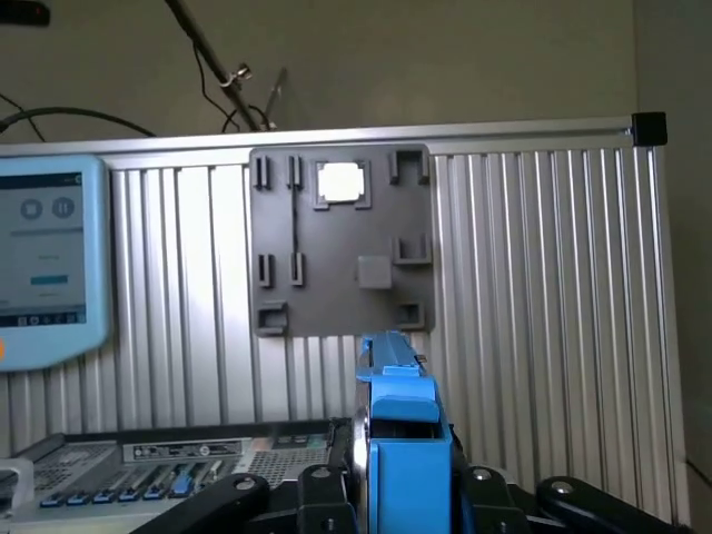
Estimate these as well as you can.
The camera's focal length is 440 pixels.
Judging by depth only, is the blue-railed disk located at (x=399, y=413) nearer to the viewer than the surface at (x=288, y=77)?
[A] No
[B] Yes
[B] Yes
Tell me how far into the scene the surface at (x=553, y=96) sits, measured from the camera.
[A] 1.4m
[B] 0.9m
[A] 1.4m
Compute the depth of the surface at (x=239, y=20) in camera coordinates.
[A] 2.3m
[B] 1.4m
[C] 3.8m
[B] 1.4m
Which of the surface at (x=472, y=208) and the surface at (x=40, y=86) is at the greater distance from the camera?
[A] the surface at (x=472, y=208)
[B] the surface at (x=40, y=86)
[B] the surface at (x=40, y=86)
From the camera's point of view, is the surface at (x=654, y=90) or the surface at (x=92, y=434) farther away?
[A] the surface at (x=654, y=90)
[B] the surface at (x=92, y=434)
[A] the surface at (x=654, y=90)
